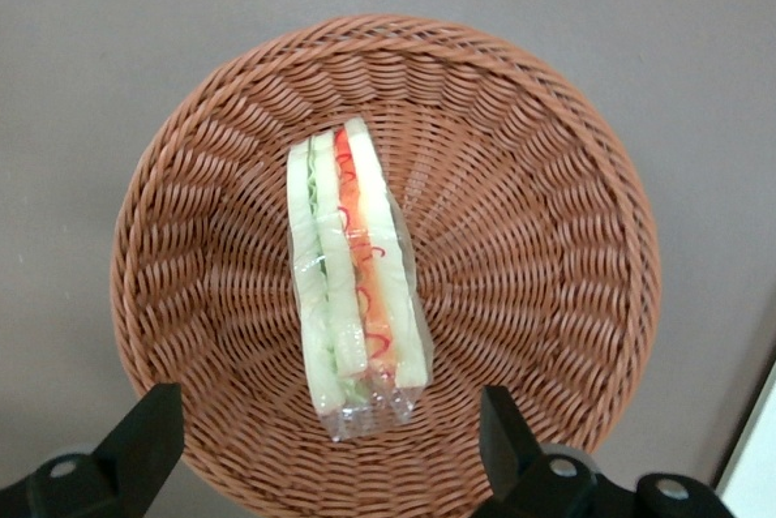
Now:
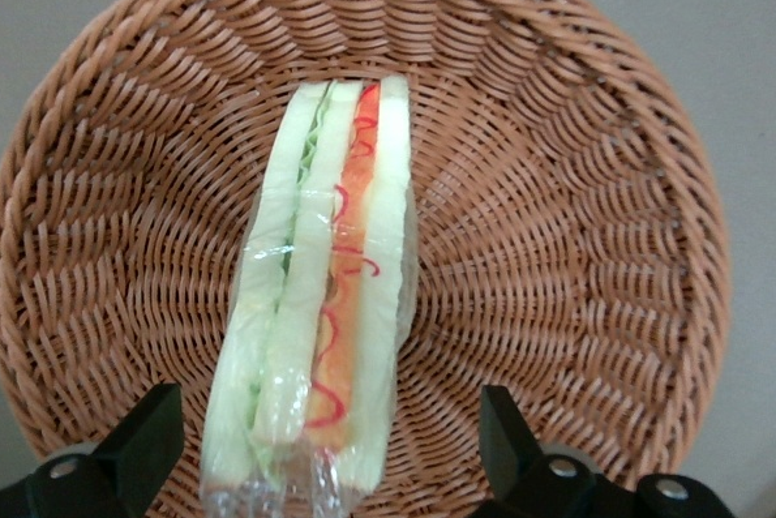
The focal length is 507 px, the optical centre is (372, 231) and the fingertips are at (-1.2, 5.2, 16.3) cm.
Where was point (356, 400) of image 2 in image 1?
[395, 333]
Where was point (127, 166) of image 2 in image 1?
[189, 247]
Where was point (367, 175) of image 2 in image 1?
[356, 193]
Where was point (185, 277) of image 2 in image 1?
[255, 312]
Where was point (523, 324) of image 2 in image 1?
[513, 301]
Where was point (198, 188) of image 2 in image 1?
[244, 245]
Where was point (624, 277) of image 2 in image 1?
[587, 261]
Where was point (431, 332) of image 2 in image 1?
[443, 312]
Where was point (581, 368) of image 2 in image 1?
[555, 337]
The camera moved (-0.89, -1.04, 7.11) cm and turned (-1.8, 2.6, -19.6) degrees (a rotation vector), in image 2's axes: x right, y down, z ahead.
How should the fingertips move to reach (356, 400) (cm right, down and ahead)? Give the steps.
Match in image 1: (395, 333)
Lens distortion: small
Without the rotation = (395, 333) rotated by (1.8, -2.6, 19.6) degrees = (340, 315)
Disparity in y = 315 - 400 = -85 px
Pixels from centre = 315 - 231 = 84 px
Depth = (focal length * move down - pixels from centre * move ahead) / disparity = (507 * (-1.04) - 84 * 7.11) / (-85) = (-527.28 - 597.24) / (-85) = -1124.52 / (-85) = 13.2 cm
Right of the camera = (x - centre x) * depth / focal length = (356 - 372) * 13.2 / 507 = -0.4 cm
Down from the camera = (y - centre y) * depth / focal length = (400 - 231) * 13.2 / 507 = 4.4 cm
Offset = (right, down, depth) - fingertips = (-0.4, 4.4, 13.2) - (-1.2, 5.2, 16.3) = (0.8, -0.8, -3.1) cm
Between the fingers? maybe
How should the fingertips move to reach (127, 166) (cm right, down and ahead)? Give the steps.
Match in image 1: (189, 247)
Lens distortion: small
Without the rotation = (189, 247) rotated by (1.8, -2.6, 19.6) degrees = (171, 164)
Disparity in x = 171 - 127 = 44 px
Pixels from centre = 171 - 372 = -201 px
Depth = (focal length * move right - pixels from centre * move ahead) / disparity = (507 * (-0.89) - (-201) * 7.11) / 44 = (-451.23 - (-1429.11)) / 44 = 977.88 / 44 = 22.2 cm
Right of the camera = (x - centre x) * depth / focal length = (127 - 372) * 22.2 / 507 = -10.7 cm
Down from the camera = (y - centre y) * depth / focal length = (166 - 231) * 22.2 / 507 = -2.8 cm
Offset = (right, down, depth) - fingertips = (-10.7, -2.8, 22.2) - (-1.2, 5.2, 16.3) = (-9.5, -8.0, 5.9) cm
Between the fingers? no
